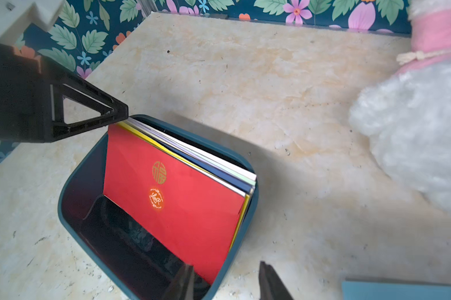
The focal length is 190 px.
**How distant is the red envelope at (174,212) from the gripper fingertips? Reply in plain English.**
Around 134 millimetres, I'd say.

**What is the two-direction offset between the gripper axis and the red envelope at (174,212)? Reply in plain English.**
It's 52 millimetres left and 53 millimetres down in the gripper's frame.

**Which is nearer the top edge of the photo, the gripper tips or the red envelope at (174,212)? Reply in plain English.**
The red envelope at (174,212) is closer to the top edge than the gripper tips.

